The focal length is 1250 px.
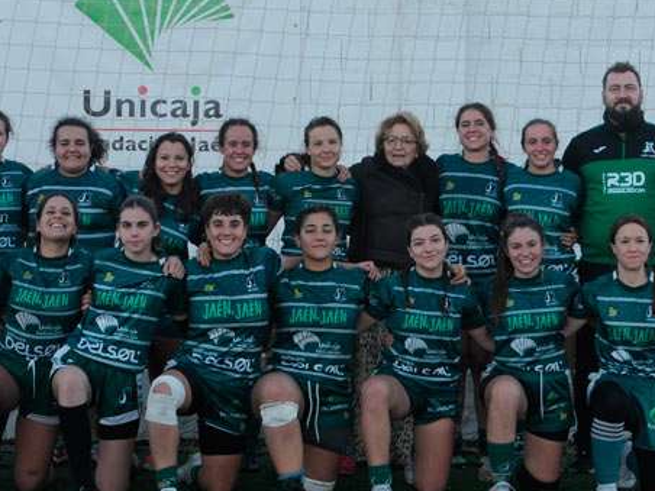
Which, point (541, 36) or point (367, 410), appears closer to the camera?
point (367, 410)

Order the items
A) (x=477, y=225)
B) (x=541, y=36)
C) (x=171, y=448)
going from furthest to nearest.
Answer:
(x=541, y=36) → (x=477, y=225) → (x=171, y=448)

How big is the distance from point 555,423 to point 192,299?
4.68 feet

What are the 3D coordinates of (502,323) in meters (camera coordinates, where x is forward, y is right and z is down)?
(4.70, 0.65, 0.29)

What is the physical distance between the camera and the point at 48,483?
4723mm

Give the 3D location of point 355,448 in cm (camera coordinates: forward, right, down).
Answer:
(526, 12, 86)

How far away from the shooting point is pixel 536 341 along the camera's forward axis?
4667 mm

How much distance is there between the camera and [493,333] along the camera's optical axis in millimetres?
4748

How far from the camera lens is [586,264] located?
512 centimetres

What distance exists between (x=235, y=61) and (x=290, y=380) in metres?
4.03

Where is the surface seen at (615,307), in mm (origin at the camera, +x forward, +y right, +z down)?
(4648, 1063, 231)

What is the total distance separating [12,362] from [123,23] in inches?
156

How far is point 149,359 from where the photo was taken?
16.7 feet

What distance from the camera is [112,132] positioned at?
7.85 metres

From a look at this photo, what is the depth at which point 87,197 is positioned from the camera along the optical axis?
4997mm

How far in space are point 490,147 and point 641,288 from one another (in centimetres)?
89

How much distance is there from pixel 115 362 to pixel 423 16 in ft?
15.4

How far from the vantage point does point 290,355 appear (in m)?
4.57

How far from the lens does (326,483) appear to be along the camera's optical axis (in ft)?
15.0

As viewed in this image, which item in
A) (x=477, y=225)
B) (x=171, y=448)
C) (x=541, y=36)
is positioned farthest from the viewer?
(x=541, y=36)

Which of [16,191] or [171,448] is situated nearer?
[171,448]

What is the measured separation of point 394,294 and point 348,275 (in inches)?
7.3

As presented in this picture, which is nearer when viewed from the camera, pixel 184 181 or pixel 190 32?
pixel 184 181
